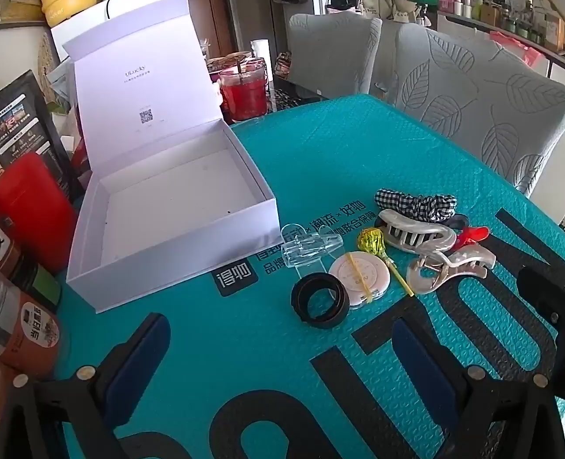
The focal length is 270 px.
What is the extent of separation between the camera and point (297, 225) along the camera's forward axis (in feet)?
0.900

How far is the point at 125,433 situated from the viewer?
0.146 metres

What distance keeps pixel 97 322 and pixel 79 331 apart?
0.096 feet

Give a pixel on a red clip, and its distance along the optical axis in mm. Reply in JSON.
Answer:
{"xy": [470, 235], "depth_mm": 216}

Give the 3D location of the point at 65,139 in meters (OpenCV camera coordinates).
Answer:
(-0.376, -0.161, 0.336)

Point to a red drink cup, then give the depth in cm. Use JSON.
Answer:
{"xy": [244, 91], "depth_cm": 43.8}

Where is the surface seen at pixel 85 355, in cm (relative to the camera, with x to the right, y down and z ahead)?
(-19.9, 12.6, 19.6)

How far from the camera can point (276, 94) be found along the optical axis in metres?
0.604

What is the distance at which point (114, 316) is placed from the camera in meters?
0.227

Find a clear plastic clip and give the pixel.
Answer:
(312,245)

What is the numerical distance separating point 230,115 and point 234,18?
3.497m

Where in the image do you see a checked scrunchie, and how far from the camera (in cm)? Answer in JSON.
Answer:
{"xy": [415, 203], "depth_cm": 23.9}

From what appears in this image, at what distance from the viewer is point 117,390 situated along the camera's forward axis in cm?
5.8

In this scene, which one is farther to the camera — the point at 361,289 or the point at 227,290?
the point at 227,290

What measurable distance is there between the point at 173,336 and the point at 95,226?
7.66 inches

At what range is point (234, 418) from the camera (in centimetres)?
16.1

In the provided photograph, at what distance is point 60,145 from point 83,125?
6.5 centimetres

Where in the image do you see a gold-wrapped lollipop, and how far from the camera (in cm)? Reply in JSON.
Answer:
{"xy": [373, 242], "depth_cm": 23.4}

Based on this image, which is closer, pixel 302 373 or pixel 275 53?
pixel 302 373

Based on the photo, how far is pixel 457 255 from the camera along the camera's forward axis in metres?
0.196

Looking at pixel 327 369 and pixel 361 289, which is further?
pixel 361 289

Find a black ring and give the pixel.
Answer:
(318,300)

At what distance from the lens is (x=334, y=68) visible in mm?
759
